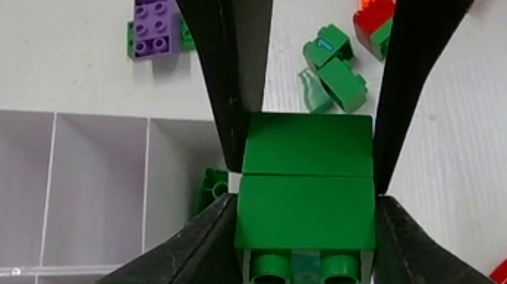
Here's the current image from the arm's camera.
Identify whichever of the green lego near 345,85 and the green brick near 289,144 lies farther from the camera.
=> The green lego.
Tell me how long the green brick near 289,144 is, end to end. I need it in m.
=> 0.031 m.
